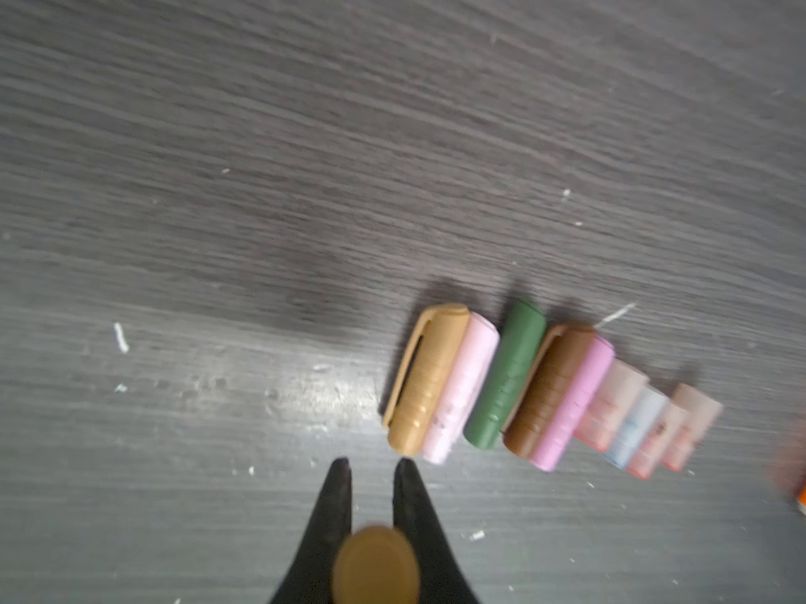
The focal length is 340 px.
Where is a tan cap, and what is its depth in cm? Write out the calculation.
Pixel: (379, 542)
Edge pixels: (334, 564), (417, 564)
Span in pixels = 417 − 334 = 83 px
Real span ≈ 1.3 cm
Depth = focal length × real span / span in pixels = 340 × 1.3 / 83 = 5.3 cm
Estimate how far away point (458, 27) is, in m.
0.103
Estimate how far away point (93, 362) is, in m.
0.113
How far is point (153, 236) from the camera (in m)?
0.105
